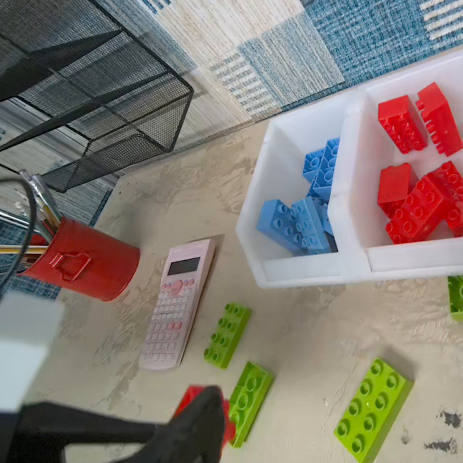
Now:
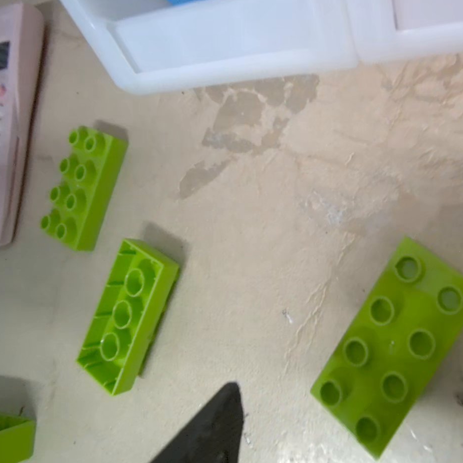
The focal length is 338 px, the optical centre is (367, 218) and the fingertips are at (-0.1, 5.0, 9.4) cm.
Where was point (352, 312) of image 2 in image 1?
[355, 396]
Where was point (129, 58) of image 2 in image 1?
[266, 275]
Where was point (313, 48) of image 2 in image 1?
[342, 276]
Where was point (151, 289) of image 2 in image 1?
[258, 387]
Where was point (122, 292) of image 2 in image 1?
[243, 389]
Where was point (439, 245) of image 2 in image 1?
[393, 360]
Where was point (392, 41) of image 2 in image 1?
[370, 275]
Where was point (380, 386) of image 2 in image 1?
[362, 424]
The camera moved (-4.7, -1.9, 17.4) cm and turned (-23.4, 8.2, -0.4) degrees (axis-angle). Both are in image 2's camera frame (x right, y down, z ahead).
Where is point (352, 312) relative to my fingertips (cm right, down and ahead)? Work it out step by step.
Match in image 1: (355, 396)
Lens distortion: small, but non-square pixels can throw off triangulation
Depth by eye ≈ 14.0 cm
Right of the camera ≈ -0.6 cm
Down from the camera ≈ 3.6 cm
From the fingertips = (right, down, depth) − fingertips = (-0.6, 3.6, 14.0) − (-0.1, 5.0, 9.4) = (-0.5, -1.4, 4.6) cm
Would closing now pinch that exact spot? no
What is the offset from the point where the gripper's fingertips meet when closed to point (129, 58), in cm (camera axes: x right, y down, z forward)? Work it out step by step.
Match in image 1: (266, 275)
Lens distortion: small
With the camera's turn undone = (266, 275) rotated by (23.4, -8.2, 0.4) degrees = (208, 133)
Parallax in x = 208 − 129 = 79 px
Pixels from centre = 208 − 367 = -159 px
Depth = (focal length × move right − pixels from centre × move ahead) ÷ parallax = (338 × (-4.7) − (-159) × 17.4) ÷ 79 = (-1588.6 − (-2766.6)) ÷ 79 = 1178 ÷ 79 = 14.9 cm
Right of the camera ≈ -10.5 cm
Down from the camera ≈ -6.7 cm
From the fingertips = (right, down, depth) − fingertips = (-10.5, -6.7, 14.9) − (-0.1, 5.0, 9.4) = (-10.4, -11.7, 5.5) cm
Would closing now pinch that exact spot? no
